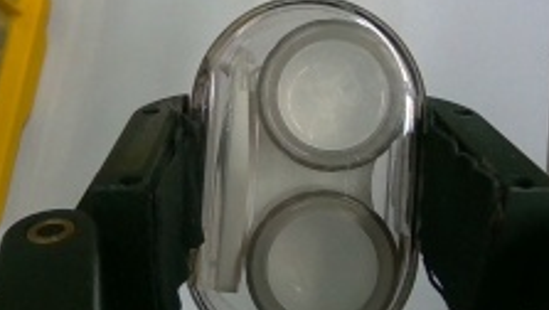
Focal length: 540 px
Input: depth from camera for the surface at [65, 45]
Answer in a sentence.
Output: The distance from the camera to the surface at [65, 45] is 34.0 centimeters.
Input: how much farther is the surface at [451, 79] compared to the surface at [291, 146]
Answer in a sentence.
Output: Measured from the camera, the surface at [451, 79] sits behind the surface at [291, 146] by 27.0 centimeters.
Input: Taking depth into account, what's the distance between the surface at [65, 45] and the surface at [451, 79]? Answer in a sentence.
Output: The actual distance between the surface at [65, 45] and the surface at [451, 79] is close to 25.4 centimeters.
